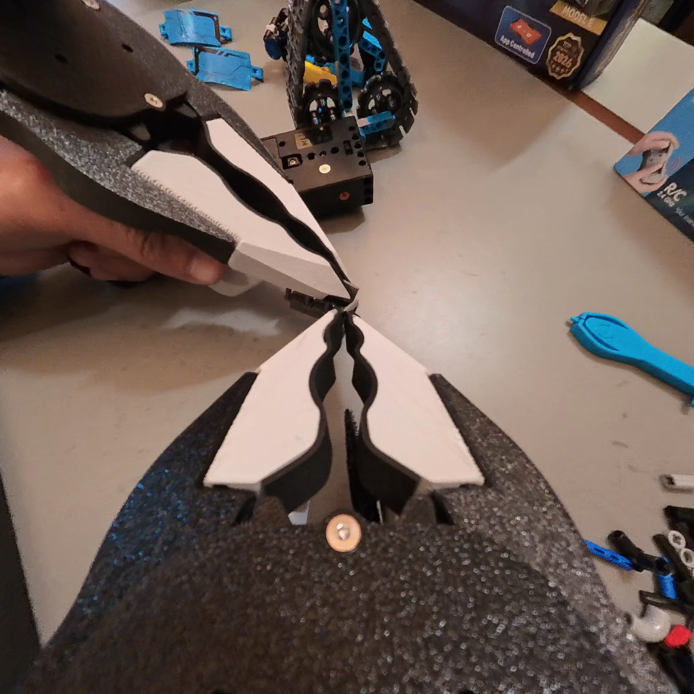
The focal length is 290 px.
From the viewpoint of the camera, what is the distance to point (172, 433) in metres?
0.162

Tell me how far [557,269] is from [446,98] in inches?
7.73

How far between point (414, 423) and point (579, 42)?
0.377 m

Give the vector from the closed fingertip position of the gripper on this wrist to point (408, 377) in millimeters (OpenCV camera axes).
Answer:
(21, 25, -59)

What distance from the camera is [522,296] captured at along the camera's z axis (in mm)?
196

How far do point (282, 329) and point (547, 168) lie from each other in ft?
0.828

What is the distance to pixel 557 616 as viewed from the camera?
4.2 centimetres

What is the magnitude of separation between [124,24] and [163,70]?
20 mm

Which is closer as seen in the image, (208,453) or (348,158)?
(208,453)

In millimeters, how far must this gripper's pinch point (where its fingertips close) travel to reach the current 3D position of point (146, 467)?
132

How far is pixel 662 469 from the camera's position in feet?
0.518

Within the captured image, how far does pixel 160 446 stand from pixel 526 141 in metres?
0.358

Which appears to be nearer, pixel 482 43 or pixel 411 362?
pixel 411 362

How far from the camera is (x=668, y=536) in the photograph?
143 millimetres

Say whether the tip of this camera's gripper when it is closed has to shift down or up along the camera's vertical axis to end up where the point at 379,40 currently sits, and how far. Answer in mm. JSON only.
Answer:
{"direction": "up", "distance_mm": 183}

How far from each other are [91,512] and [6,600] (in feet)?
0.130

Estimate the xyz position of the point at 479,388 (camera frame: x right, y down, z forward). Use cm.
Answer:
(7.9, 2.5, 17.3)

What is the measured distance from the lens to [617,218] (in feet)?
0.726

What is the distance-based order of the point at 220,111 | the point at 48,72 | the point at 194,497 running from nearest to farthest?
the point at 194,497
the point at 48,72
the point at 220,111

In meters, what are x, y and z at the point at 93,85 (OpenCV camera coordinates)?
(-0.085, -0.087, 0.097)

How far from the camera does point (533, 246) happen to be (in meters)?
0.211

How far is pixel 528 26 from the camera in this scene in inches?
10.56

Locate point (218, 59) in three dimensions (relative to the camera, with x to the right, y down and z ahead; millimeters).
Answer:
(-114, -257, 260)

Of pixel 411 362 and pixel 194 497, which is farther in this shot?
pixel 411 362

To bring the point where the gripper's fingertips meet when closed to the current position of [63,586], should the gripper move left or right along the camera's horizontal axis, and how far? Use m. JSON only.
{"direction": "left", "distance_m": 0.132}

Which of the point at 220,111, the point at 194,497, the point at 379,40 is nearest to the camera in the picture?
the point at 194,497

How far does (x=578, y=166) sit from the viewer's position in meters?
0.241
